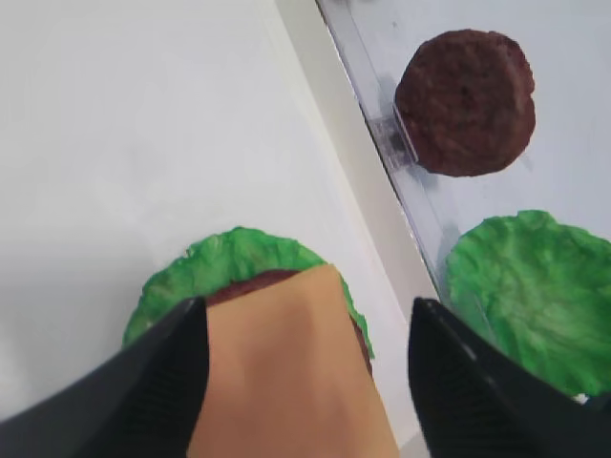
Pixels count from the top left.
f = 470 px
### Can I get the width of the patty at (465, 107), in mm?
Around 86 mm.

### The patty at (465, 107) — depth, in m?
Around 0.280 m.

